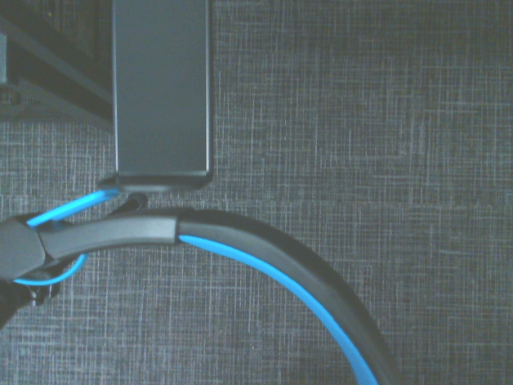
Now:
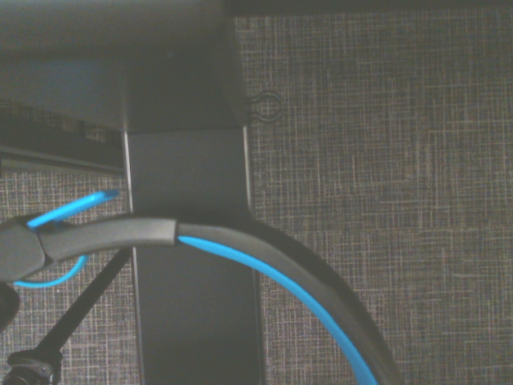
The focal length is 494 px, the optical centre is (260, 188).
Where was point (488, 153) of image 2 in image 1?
[480, 134]
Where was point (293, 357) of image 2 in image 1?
[280, 321]
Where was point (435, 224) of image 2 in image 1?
[425, 200]
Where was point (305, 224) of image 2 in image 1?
[301, 193]
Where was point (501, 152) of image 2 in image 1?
[494, 134]
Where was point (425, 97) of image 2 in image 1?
[422, 77]
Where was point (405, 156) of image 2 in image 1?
[400, 133]
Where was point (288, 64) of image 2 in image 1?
[293, 38]
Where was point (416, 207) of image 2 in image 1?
[407, 183]
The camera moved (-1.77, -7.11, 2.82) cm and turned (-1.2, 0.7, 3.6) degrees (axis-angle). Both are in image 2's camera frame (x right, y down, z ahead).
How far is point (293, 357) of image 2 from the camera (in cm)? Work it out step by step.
Same point in image 1: (280, 321)
Lens distortion: small
With the camera's turn undone = (280, 321) rotated by (1.2, -0.7, -3.6) degrees = (282, 309)
Shift in y = 309 − 357 = -48 px
Pixels from centre = 309 − 188 = 121 px
Depth = (focal length × move down − pixels from centre × move ahead) / shift = (494 × (-7.11) − 121 × 2.82) / (-48) = (-3512.34 − 341.22) / (-48) = -3853.56 / (-48) = 80.3 cm
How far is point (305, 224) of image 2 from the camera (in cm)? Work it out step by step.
Same point in image 1: (301, 193)
Lens distortion: small
With the camera's turn undone = (301, 193) rotated by (1.2, -0.7, -3.6) degrees = (295, 180)
Shift in y = 180 − 224 = -44 px
Pixels from centre = 180 − 188 = -8 px
Depth = (focal length × move down − pixels from centre × move ahead) / shift = (494 × (-7.11) − (-8) × 2.82) / (-44) = (-3512.34 − (-22.56)) / (-44) = -3489.78 / (-44) = 79.3 cm
